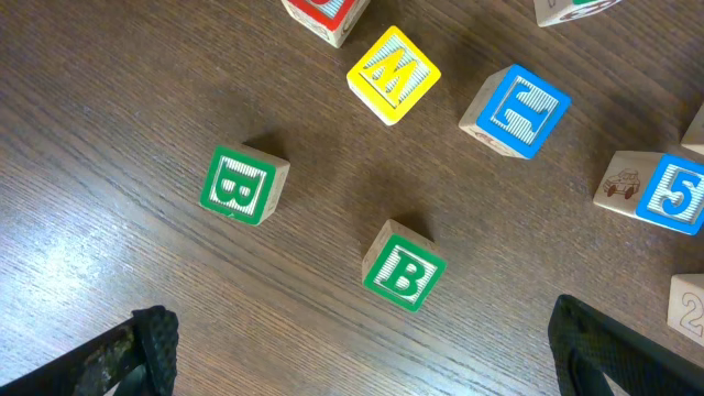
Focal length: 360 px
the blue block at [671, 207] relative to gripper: 14.2 centimetres to the right; 0.0 centimetres up; 6.8 centimetres forward
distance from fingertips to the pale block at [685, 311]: 19.9 centimetres
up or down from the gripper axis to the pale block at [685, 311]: down
